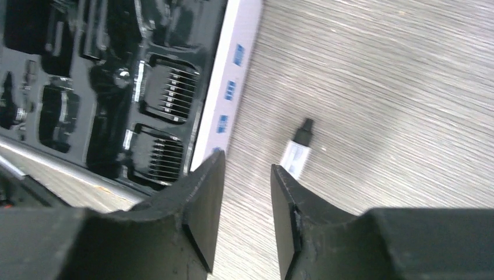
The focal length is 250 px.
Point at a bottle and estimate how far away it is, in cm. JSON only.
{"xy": [297, 151], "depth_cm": 23.1}
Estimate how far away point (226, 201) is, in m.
0.26
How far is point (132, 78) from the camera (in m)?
0.25
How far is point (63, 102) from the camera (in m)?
0.26
